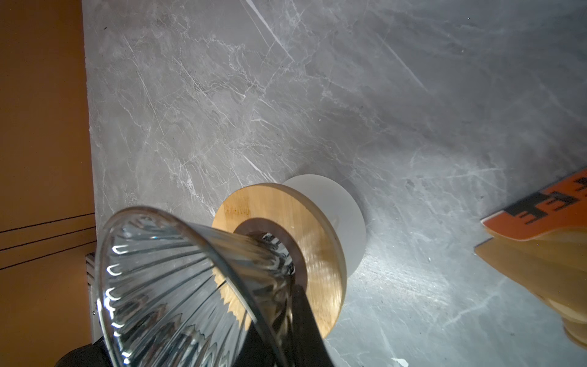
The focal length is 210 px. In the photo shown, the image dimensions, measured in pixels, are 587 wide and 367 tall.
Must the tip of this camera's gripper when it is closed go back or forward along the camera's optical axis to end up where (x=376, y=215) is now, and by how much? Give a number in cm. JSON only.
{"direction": "forward", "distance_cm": 9.5}

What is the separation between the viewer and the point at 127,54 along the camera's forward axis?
1.172ft

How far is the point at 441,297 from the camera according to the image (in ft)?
0.562

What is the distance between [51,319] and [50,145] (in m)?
0.395

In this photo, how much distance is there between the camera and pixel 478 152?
15.2 centimetres

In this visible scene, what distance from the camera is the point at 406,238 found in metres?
0.179

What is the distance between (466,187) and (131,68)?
0.486 metres

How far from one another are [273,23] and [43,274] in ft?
2.310

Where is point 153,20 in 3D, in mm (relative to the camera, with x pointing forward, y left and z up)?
(316, 205, 226)

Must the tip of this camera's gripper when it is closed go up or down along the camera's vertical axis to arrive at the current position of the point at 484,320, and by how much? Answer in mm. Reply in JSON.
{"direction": "down", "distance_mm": 53}

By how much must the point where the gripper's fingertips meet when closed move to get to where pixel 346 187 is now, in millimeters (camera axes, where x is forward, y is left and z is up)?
(105, -60, 41)

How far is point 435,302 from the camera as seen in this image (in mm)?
174

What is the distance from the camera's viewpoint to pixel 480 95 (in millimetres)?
148

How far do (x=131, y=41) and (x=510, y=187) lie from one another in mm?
515

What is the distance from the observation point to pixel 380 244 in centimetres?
19.0

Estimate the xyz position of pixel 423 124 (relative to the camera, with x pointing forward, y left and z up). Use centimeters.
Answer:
(16.6, -11.0, 4.0)

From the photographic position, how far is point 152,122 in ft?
1.116

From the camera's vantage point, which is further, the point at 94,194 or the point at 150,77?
the point at 94,194

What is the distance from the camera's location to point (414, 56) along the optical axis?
0.164 m

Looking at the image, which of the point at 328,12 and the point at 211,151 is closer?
the point at 328,12

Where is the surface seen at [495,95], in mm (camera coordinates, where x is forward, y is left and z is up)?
(144, -147, 54)

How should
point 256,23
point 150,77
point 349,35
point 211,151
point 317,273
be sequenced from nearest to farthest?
point 317,273, point 349,35, point 256,23, point 211,151, point 150,77

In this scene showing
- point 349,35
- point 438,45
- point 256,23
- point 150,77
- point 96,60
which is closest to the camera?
point 438,45

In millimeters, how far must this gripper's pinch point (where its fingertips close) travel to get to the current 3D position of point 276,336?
30

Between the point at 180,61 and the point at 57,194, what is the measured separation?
451 mm

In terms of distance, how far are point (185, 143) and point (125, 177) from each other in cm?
19.6
